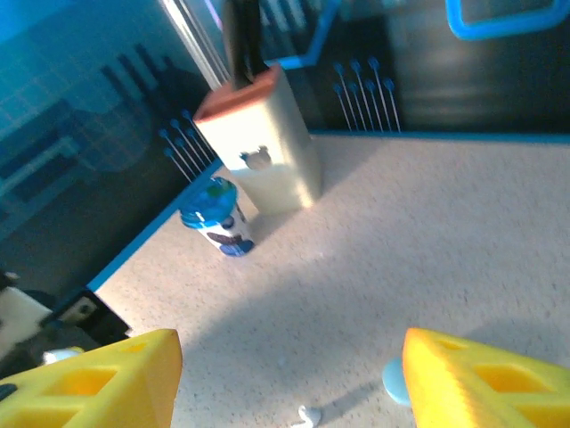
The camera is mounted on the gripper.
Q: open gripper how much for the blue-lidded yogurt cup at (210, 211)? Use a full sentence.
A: Edge to edge, the blue-lidded yogurt cup at (210, 211) spans 10.7 cm.
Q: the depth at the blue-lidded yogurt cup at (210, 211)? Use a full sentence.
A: The range from the camera to the blue-lidded yogurt cup at (210, 211) is 51.3 cm.
